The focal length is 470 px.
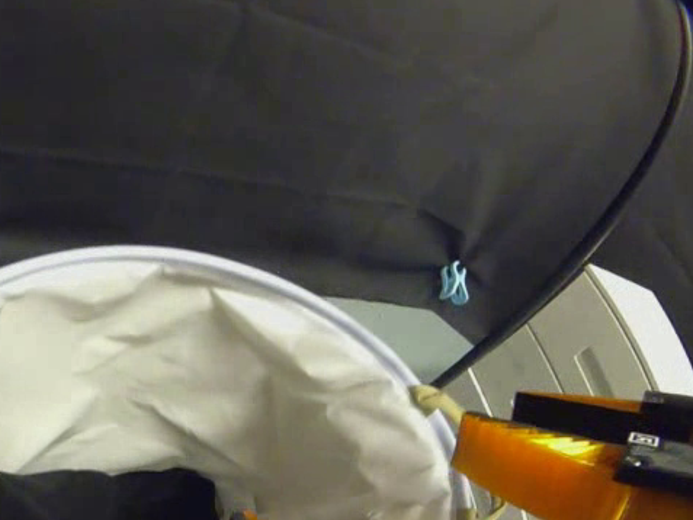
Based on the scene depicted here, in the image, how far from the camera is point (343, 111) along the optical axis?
0.681m

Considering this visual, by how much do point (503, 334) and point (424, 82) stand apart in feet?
2.055

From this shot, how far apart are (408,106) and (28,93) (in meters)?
0.571

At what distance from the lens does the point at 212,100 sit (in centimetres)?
64.6

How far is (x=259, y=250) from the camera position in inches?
33.78

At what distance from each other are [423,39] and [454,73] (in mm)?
90

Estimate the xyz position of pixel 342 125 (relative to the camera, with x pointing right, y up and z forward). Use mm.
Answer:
(10, 229, 698)

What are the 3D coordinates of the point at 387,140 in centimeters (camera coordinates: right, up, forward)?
(8.1, 21.2, 73.4)

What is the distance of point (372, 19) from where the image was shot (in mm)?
575

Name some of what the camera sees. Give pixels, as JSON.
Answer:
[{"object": "black cable", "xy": [593, 246]}, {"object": "white-lined laundry hamper", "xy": [60, 272]}]

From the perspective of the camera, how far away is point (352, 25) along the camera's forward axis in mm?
582

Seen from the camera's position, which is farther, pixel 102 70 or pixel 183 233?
pixel 183 233

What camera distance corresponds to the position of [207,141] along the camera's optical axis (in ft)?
2.265

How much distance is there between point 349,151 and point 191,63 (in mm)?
279

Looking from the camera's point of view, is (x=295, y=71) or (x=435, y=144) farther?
(x=435, y=144)

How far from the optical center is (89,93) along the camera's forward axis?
58.8cm

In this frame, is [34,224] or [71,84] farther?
[34,224]

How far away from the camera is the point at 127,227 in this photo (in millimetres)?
776
